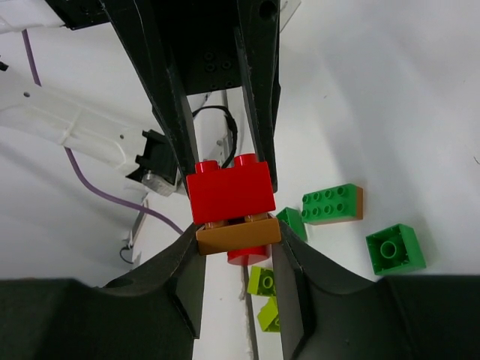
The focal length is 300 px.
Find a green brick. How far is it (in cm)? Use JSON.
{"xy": [394, 247], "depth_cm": 23.0}
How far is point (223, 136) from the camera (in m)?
0.588
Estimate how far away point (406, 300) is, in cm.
3.3
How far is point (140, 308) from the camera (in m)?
0.050
